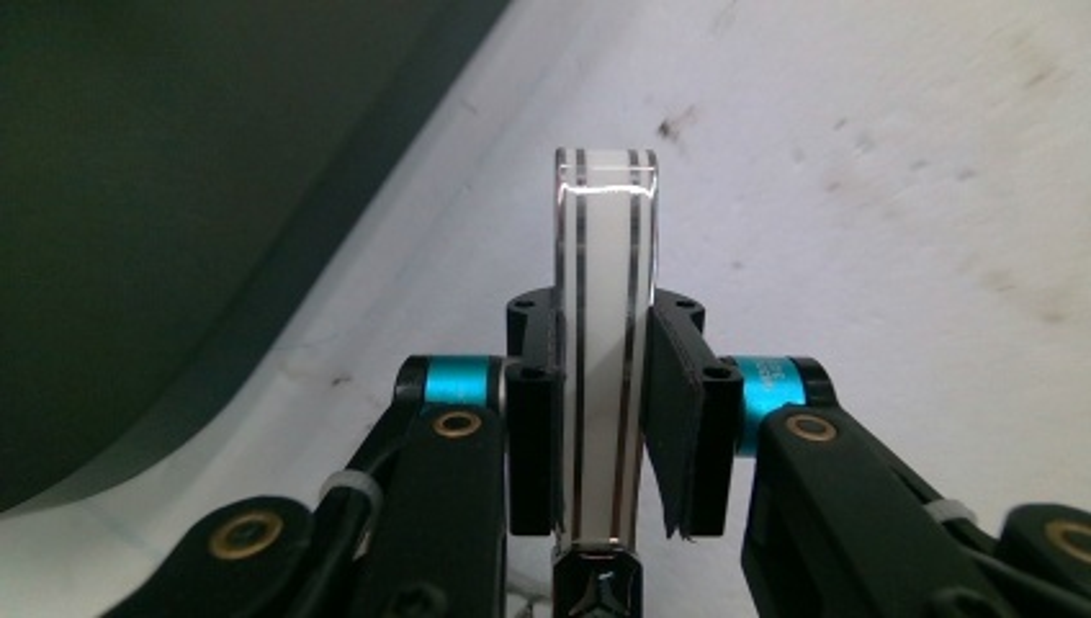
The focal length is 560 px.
open gripper how much for the glossy white strip? I need it in cm.
1.3 centimeters
Measure longest side of the glossy white strip.
[A] 6.8 centimeters
[B] 22.2 centimeters
[C] 3.8 centimeters
[D] 12.3 centimeters
[A] 6.8 centimeters
Tell me how far into the scene the glossy white strip sits, measured from the camera.
[A] 4.9 centimeters
[B] 8.8 centimeters
[B] 8.8 centimeters
